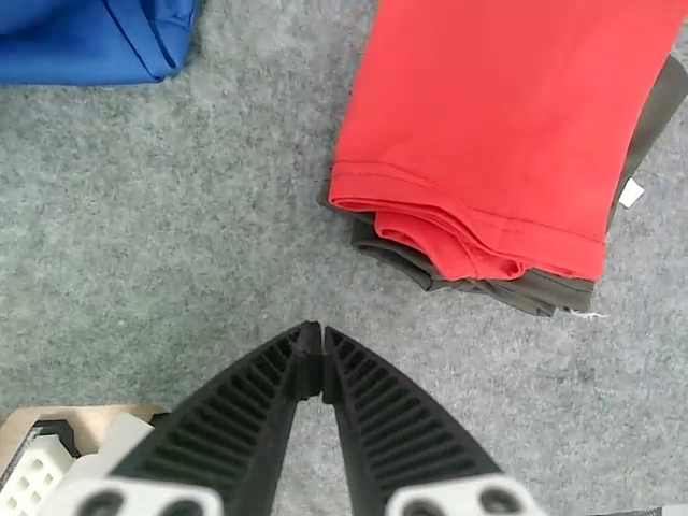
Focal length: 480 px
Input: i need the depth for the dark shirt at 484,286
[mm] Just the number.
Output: 271
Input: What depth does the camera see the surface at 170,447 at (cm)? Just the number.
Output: 8.4
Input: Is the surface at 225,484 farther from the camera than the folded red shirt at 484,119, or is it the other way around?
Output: folded red shirt at 484,119
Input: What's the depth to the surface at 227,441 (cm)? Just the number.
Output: 8.8
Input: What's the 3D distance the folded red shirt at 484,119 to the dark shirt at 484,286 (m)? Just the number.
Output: 0.091
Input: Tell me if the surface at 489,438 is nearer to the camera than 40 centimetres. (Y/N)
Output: Y
